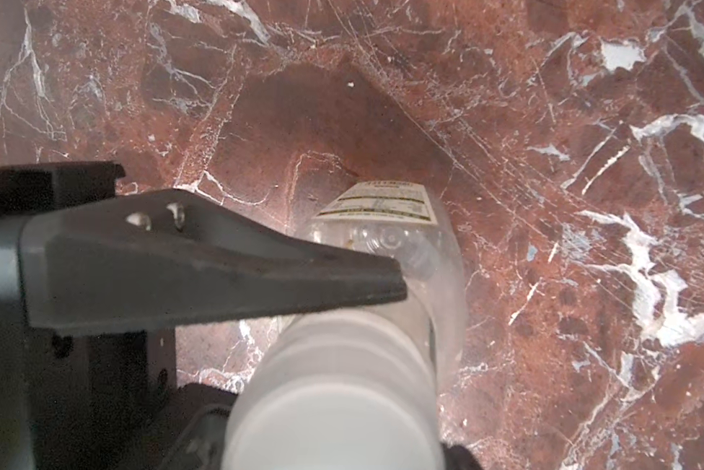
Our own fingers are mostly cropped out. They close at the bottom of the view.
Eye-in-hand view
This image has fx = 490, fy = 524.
Current distance from fingertips to the white bottle cap? Use centimetres.
=> 1.4 cm, roughly.
